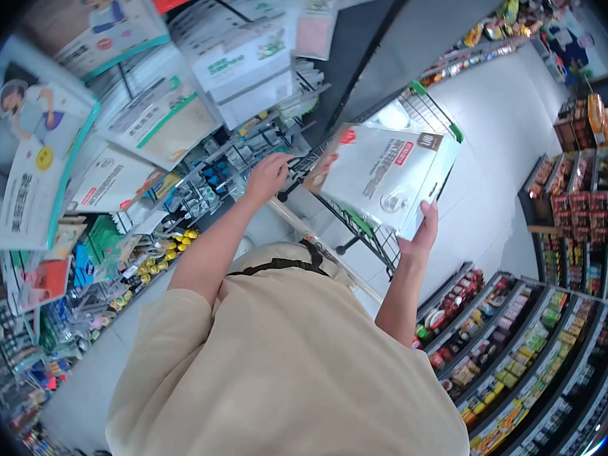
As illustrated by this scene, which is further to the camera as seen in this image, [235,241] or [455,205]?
[455,205]

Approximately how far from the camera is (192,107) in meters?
0.388

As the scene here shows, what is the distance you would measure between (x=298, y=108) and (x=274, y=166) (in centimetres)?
37.0

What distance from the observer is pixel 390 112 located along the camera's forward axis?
0.961 m

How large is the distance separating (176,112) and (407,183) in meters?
0.440

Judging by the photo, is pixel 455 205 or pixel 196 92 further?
pixel 455 205

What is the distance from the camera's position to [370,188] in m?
0.385

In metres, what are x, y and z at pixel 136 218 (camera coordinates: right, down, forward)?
(-0.555, -0.037, 0.629)

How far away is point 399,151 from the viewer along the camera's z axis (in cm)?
37.8

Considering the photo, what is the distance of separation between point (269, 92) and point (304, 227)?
13.74 inches

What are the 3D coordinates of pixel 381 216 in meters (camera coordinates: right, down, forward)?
(0.129, -0.019, 0.375)

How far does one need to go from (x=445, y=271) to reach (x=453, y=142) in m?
1.712

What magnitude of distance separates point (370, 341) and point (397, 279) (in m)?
0.196

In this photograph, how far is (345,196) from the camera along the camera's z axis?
41.6 cm

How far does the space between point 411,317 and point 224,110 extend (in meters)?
0.572

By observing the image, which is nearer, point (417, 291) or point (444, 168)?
point (444, 168)

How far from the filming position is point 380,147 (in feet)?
1.339

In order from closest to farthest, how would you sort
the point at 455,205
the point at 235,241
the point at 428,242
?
the point at 428,242 → the point at 235,241 → the point at 455,205

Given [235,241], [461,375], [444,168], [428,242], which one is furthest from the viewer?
[461,375]

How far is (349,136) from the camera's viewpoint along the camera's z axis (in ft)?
1.579

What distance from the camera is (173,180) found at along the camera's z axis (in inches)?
28.07

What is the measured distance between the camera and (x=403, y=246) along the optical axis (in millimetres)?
427

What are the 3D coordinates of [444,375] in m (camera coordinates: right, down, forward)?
(0.822, 0.858, 0.977)
